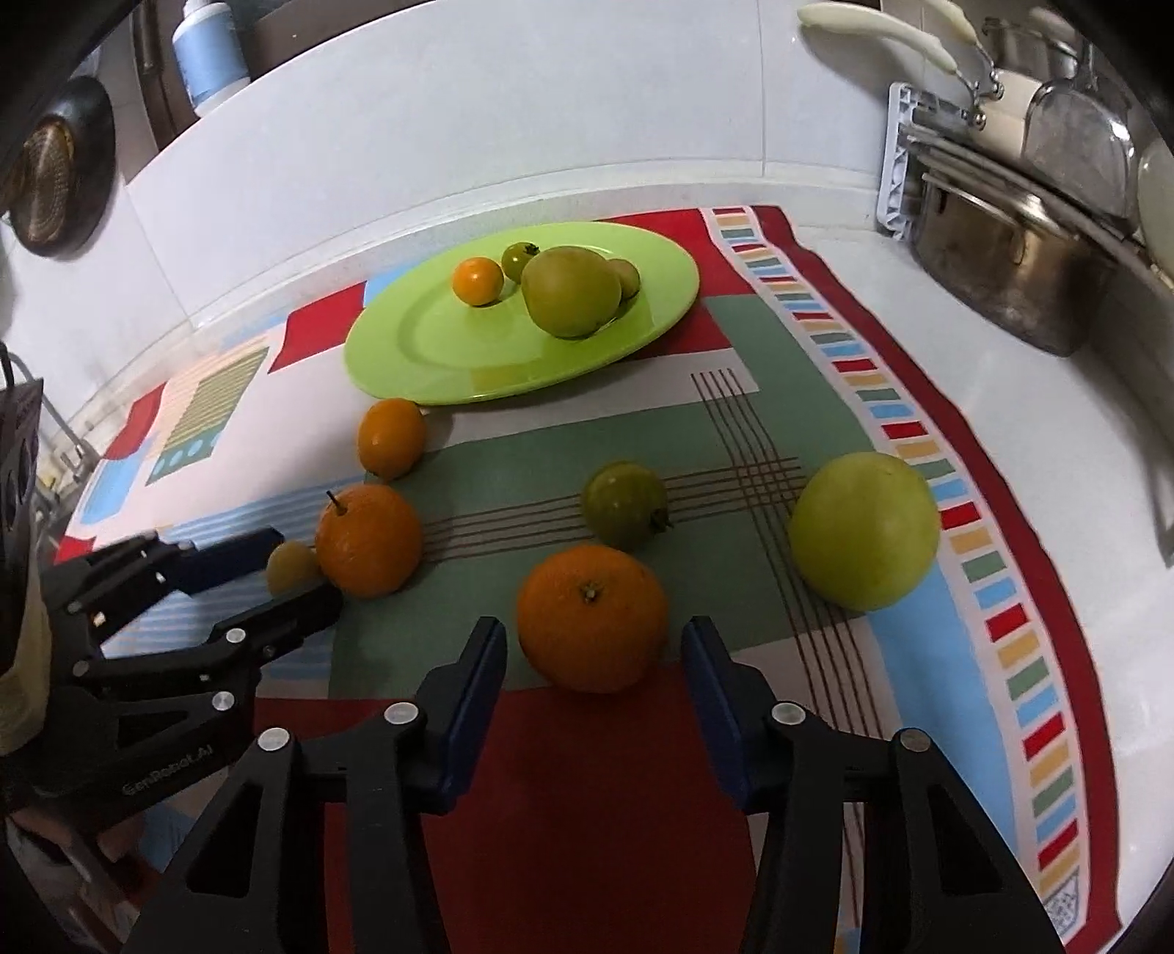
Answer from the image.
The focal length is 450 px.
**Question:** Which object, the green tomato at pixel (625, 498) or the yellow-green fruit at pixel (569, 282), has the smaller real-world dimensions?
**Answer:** The green tomato.

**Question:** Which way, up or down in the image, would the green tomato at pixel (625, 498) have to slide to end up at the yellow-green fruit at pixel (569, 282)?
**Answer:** Up.

